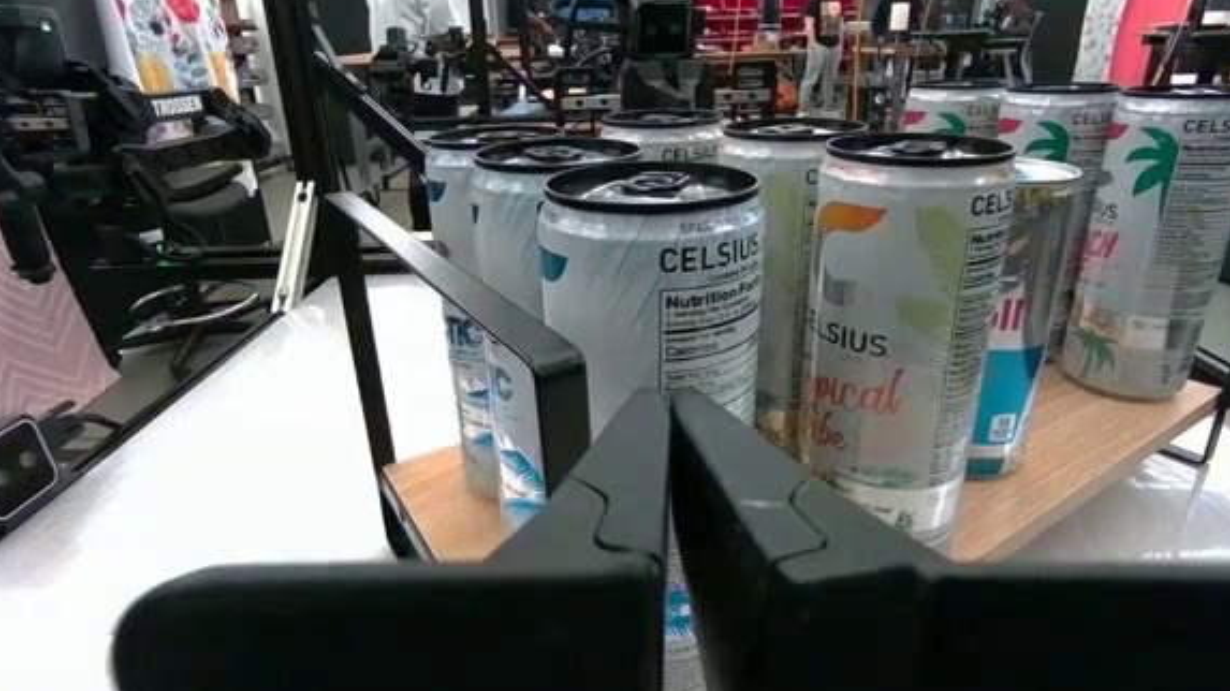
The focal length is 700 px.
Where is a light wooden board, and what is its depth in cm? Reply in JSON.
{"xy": [1097, 434], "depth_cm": 36.9}
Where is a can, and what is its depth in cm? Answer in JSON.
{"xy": [771, 146], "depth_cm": 25.2}
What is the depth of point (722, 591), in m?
0.082
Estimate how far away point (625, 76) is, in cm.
54.5
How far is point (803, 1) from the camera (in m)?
4.241
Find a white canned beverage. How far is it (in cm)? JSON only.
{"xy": [1188, 127], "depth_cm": 33.3}
